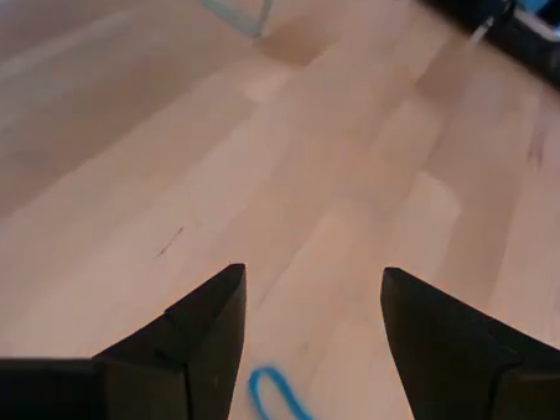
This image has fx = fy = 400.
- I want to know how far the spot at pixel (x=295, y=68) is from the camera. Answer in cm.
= 35.4
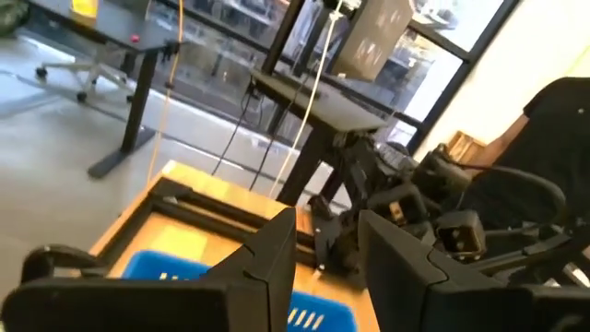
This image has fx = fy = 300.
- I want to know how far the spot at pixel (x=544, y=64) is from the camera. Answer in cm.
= 240.3
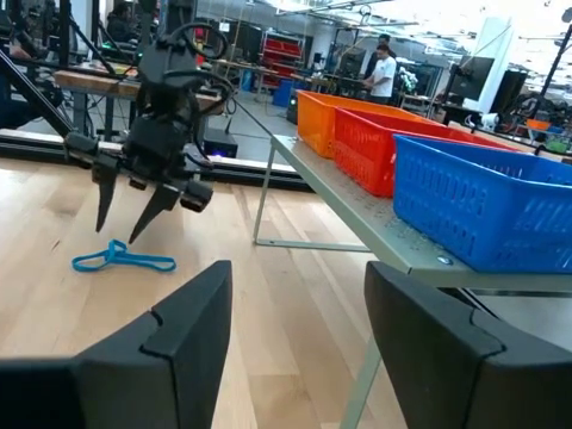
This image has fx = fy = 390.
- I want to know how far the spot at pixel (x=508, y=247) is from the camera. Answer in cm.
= 21.6
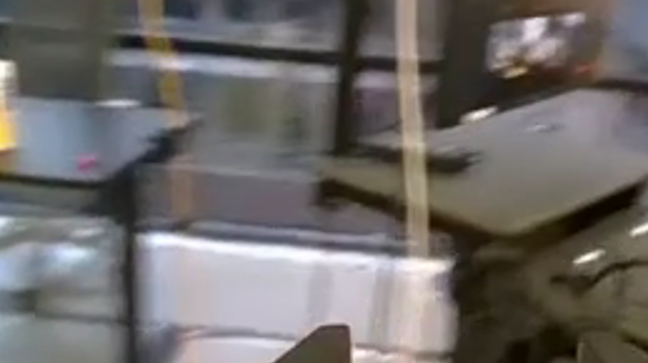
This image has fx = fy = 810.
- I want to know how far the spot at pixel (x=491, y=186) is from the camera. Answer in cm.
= 123.0
